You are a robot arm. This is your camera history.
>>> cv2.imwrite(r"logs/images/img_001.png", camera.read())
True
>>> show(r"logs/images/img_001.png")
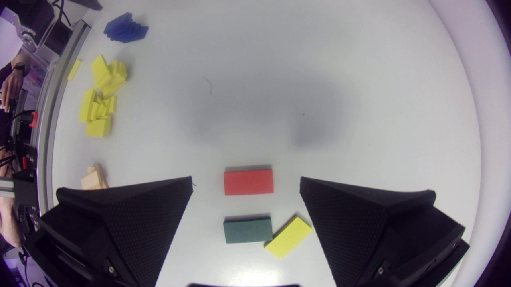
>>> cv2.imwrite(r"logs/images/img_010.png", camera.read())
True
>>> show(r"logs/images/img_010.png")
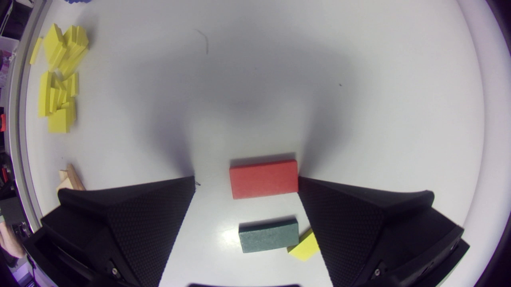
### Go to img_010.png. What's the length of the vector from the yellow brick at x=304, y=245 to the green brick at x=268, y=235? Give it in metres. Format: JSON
{"result_m": 0.031}

